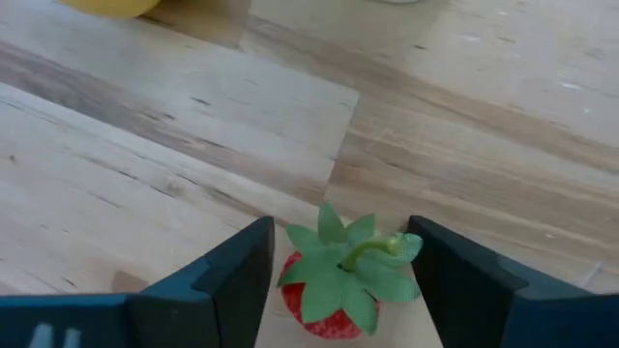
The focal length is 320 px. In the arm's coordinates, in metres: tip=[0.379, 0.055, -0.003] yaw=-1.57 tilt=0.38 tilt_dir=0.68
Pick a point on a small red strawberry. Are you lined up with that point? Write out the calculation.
Small red strawberry: pixel (333, 289)
Going straight down, the gripper lands at: (342, 228)
Gap right in the picture: about 0.001 m
Gap up in the picture: about -0.014 m
Picture right, in the arm's axes = (cos(yaw), sin(yaw)) = (cos(-1.57), sin(-1.57)) = (0.001, -1.000)
Picture up, in the arm's axes = (-sin(yaw), cos(yaw)) = (1.000, 0.001)
Move = gap right * picture right + gap up * picture up = 0.001 * (0.001, -1.000) + (-0.014) * (1.000, 0.001) = (-0.014, -0.001) m
Goal = tip + move = (0.379, 0.055) + (-0.014, -0.001) = (0.365, 0.054) m
Length of the move = sqrt((-0.014)^2 + (-0.001)^2) = 0.014 m
Lined up (within 0.02 m)? 0.014 < 0.02, so yes
